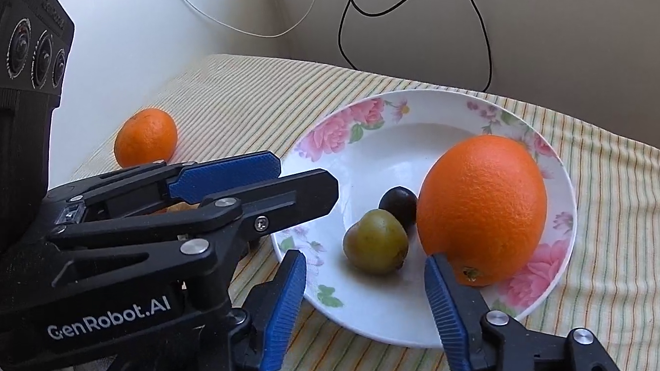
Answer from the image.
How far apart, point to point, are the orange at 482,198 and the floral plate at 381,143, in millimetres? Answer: 113 millimetres
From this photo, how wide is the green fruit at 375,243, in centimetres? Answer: 3.2 centimetres
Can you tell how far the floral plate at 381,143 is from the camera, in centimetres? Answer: 21.5 centimetres
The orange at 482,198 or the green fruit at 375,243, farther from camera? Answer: the green fruit
